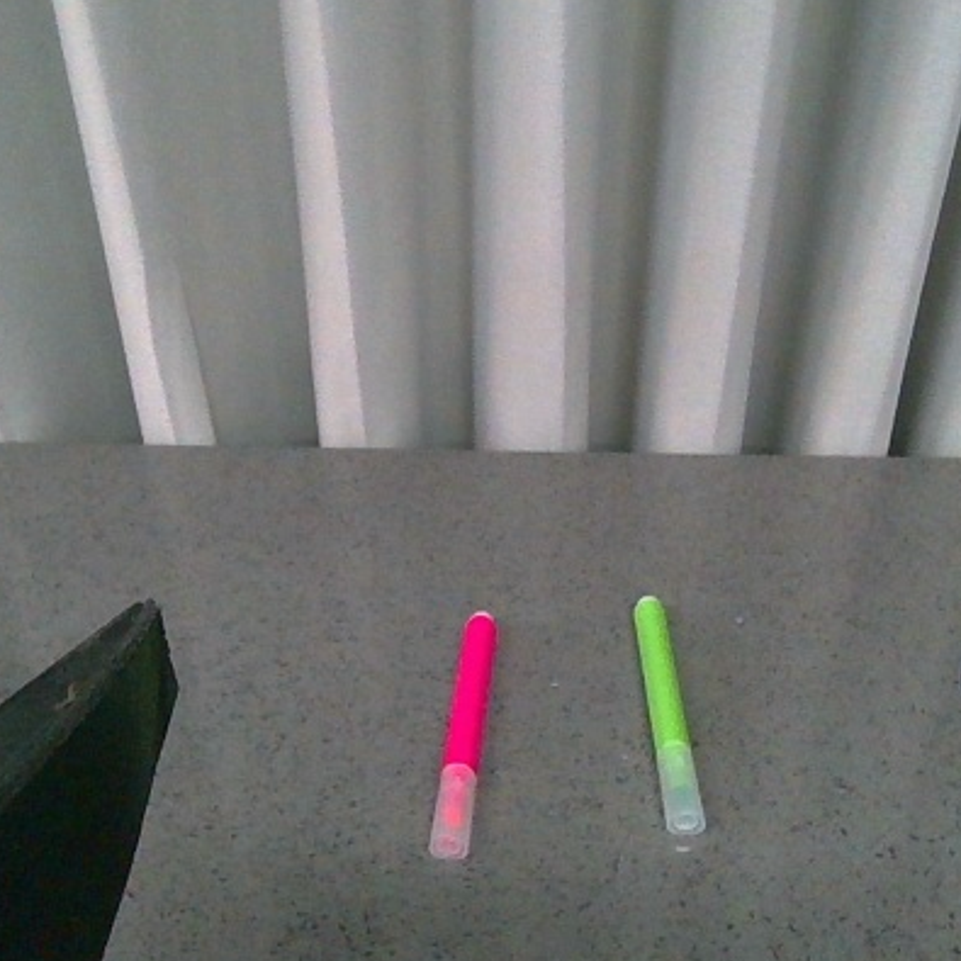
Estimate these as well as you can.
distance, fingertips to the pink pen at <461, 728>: 34.1 cm.
